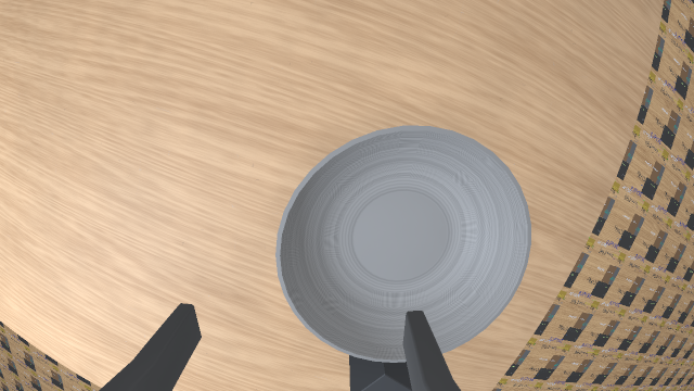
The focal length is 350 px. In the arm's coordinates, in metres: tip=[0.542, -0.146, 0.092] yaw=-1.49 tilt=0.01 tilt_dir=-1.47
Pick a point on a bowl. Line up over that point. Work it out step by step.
Bowl: pixel (402, 241)
Where the gripper would land: (322, 195)
Error right in the image ~ 0.060 m
Error up in the image ~ -0.042 m
Image right, in the arm's axes = (cos(yaw), sin(yaw)) = (cos(-1.49), sin(-1.49)) = (0.081, -0.997)
Image up, in the arm's axes = (-sin(yaw), cos(yaw)) = (0.997, 0.081)
Move = error right * image right + error up * image up = 0.060 * (0.081, -0.997) + (-0.042) * (0.997, 0.081) = (-0.037, -0.063) m
Goal = tip + move = (0.542, -0.146) + (-0.037, -0.063) = (0.505, -0.209) m
Length of the move = sqrt((-0.037)**2 + (-0.063)**2) = 0.073 m
Lined up before moving (within 0.02 m)? 0.073 >= 0.02, so no
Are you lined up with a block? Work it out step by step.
Block: pixel (378, 376)
Where the gripper would land: (322, 195)
Error right in the image ~ 0.041 m
Error up in the image ~ -0.134 m
Image right, in the arm's axes = (cos(yaw), sin(yaw)) = (cos(-1.49), sin(-1.49)) = (0.081, -0.997)
Image up, in the arm's axes = (-sin(yaw), cos(yaw)) = (0.997, 0.081)
Move = error right * image right + error up * image up = 0.041 * (0.081, -0.997) + (-0.134) * (0.997, 0.081) = (-0.130, -0.052) m
Goal = tip + move = (0.542, -0.146) + (-0.130, -0.052) = (0.412, -0.198) m
Length of the move = sqrt((-0.130)**2 + (-0.052)**2) = 0.140 m
Lined up (within 0.02 m)? 0.140 >= 0.02, so no
